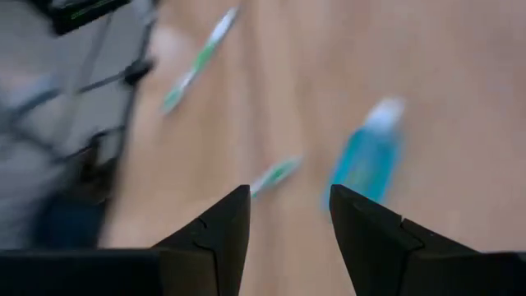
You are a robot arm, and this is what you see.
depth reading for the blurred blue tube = 20cm.
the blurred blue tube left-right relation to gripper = Right.
